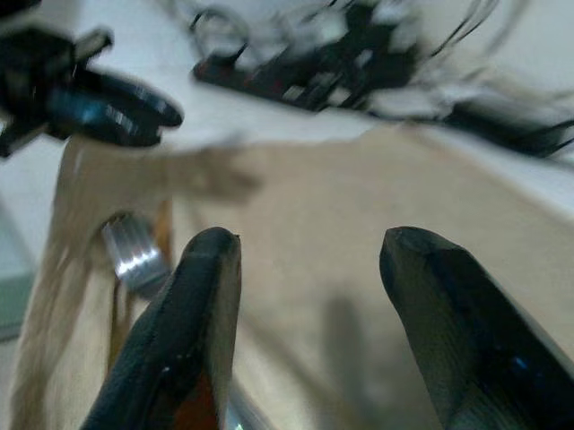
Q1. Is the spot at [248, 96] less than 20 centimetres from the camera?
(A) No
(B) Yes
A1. A

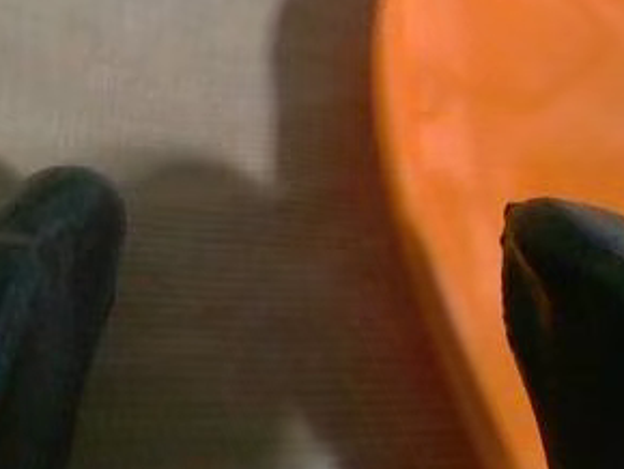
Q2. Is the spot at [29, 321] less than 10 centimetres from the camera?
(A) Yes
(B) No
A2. A

